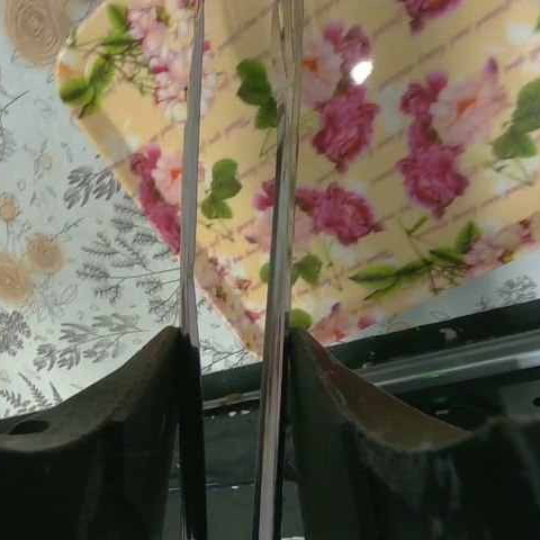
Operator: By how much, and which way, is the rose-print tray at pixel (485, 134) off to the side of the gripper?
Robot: 0.117 metres right or so.
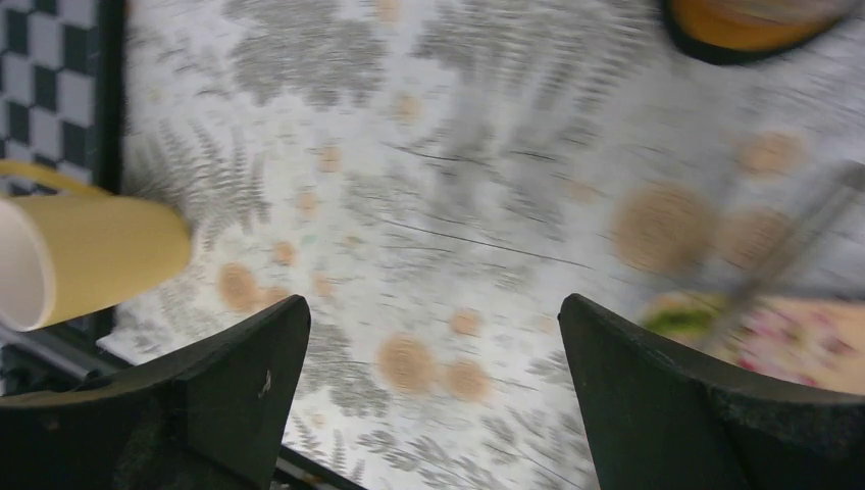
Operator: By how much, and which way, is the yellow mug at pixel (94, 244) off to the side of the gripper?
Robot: 0.214 metres left or so.
